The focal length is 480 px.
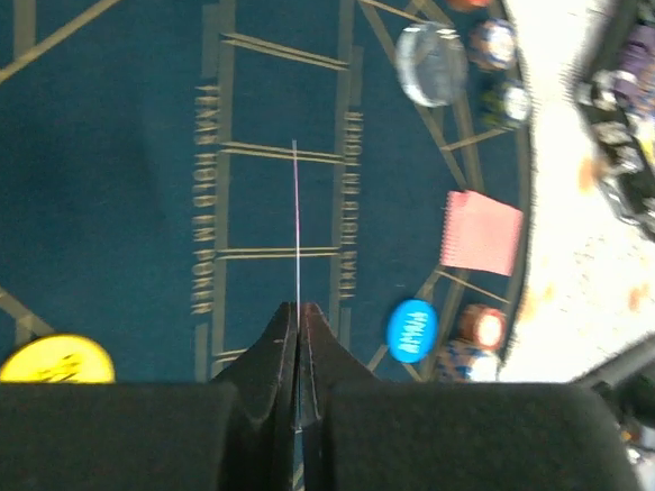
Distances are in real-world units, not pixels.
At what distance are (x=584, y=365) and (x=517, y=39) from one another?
0.388 m

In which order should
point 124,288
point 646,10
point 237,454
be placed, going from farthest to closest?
point 646,10
point 124,288
point 237,454

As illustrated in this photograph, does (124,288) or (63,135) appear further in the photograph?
(124,288)

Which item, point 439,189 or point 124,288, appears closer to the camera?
point 124,288

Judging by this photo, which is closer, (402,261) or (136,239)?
(136,239)

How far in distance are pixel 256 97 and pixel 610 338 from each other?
1.866 feet

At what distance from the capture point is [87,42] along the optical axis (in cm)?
23.2

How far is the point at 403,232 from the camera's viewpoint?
37.7cm

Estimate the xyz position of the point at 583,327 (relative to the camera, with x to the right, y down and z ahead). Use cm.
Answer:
(30.4, 9.7, 58.2)

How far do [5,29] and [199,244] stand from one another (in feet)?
0.449

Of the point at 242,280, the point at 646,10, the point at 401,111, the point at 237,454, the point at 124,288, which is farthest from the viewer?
the point at 646,10

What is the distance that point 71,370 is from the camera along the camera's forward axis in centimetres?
23.4

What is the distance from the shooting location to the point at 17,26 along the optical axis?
8.41 inches

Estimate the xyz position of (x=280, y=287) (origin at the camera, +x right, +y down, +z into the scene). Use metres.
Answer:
(-0.031, 0.027, 0.312)

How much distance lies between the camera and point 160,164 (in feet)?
0.847

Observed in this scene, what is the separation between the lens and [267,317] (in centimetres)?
30.8

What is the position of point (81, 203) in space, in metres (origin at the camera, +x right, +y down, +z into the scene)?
(-0.123, -0.021, 0.236)

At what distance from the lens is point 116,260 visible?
248mm

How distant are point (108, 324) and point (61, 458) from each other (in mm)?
241

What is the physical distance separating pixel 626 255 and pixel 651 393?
0.607 feet

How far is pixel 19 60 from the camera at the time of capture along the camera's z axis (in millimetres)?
215

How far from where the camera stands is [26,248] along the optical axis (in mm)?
223

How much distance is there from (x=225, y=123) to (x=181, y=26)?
0.056 m
